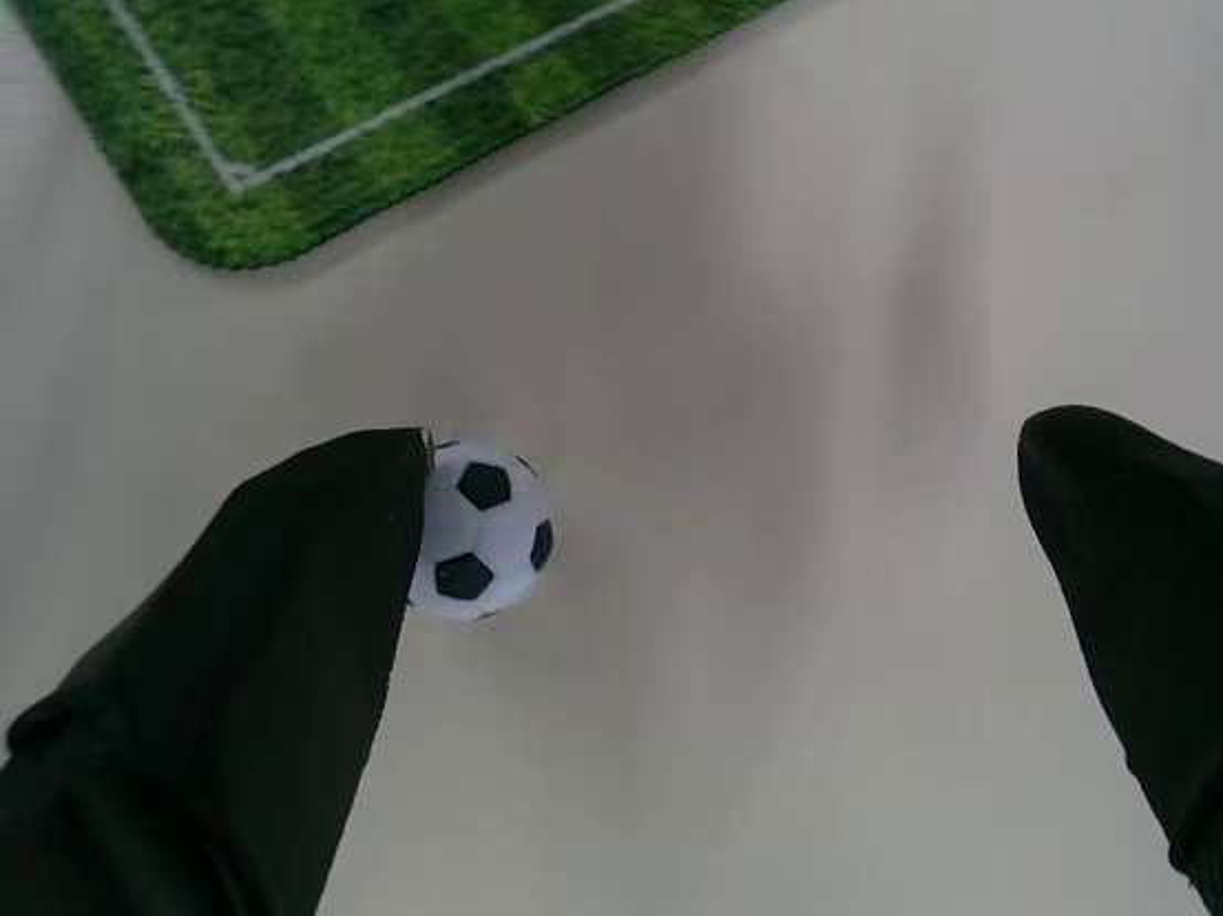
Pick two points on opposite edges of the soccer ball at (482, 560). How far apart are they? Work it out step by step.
True size ≈ 2.0 cm
Opposite edges: (473, 620), (499, 452)
Size in pixels = √((499 - 473)² + (620 - 452)²) = 170 px
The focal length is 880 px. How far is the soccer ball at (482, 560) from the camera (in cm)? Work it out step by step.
Distance = focal length · true size / size in pixels = 880 · 2.0 / 170 = 10.4 cm
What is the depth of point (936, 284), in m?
0.147
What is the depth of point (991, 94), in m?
0.161
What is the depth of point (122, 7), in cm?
13.2
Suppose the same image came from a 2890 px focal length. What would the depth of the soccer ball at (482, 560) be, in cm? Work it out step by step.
Distance = focal length · true size / size in pixels = 2890 · 2.0 / 170 = 34.0 cm
